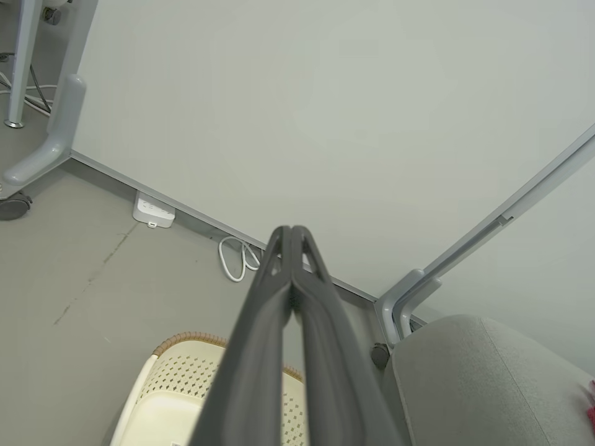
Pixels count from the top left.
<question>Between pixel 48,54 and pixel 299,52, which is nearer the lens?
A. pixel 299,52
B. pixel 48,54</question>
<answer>A.</answer>
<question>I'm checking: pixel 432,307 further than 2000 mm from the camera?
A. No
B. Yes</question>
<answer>A.</answer>
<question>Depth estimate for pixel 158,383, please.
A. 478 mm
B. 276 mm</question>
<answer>A.</answer>
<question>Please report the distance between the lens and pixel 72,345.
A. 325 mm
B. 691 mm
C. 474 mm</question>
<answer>C.</answer>
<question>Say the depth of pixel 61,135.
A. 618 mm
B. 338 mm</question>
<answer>A.</answer>
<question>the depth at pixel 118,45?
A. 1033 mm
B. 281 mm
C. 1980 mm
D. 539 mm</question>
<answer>D.</answer>
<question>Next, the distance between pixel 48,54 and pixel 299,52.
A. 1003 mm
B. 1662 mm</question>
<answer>A.</answer>
